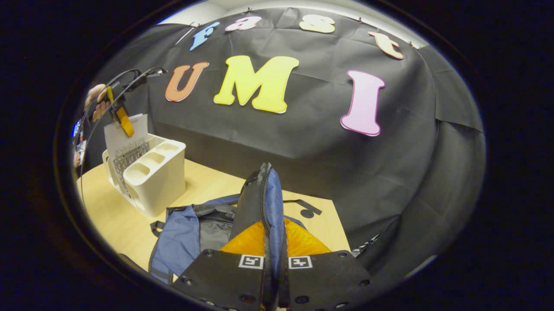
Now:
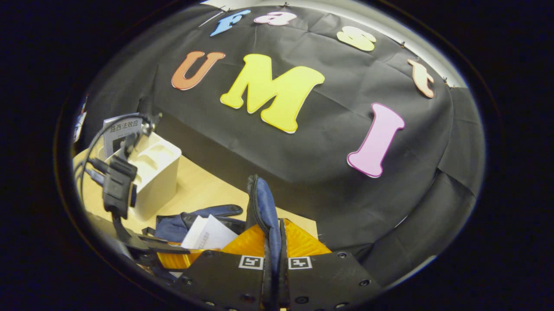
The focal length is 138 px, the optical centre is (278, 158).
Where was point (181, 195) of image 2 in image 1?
[192, 190]
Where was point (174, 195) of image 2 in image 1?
[184, 191]
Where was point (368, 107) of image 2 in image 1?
[346, 76]
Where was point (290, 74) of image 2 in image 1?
[268, 65]
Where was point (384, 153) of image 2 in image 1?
[375, 110]
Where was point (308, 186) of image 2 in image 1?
[313, 160]
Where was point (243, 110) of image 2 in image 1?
[236, 104]
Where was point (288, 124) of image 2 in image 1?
[278, 106]
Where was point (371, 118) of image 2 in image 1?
[351, 84]
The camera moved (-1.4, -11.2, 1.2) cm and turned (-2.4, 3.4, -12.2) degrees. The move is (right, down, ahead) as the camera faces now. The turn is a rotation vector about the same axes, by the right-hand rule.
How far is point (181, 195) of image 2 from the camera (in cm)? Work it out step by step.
In image 1: (192, 190)
Lens distortion: too large to triangulate
Depth ~ 40.4 cm
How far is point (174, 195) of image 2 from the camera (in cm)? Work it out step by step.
In image 1: (184, 191)
Lens distortion: too large to triangulate
Depth ~ 36.9 cm
